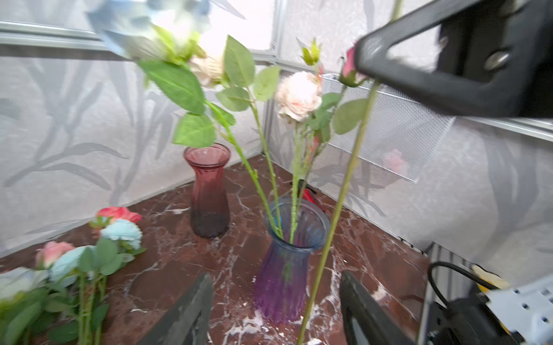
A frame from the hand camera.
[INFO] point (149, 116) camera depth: 54 cm
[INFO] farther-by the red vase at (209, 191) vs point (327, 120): 13 cm
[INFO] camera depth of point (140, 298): 38 cm
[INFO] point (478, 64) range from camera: 10 cm
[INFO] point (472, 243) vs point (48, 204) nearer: point (48, 204)
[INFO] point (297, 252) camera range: 26 cm
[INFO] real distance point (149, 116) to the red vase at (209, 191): 29 cm
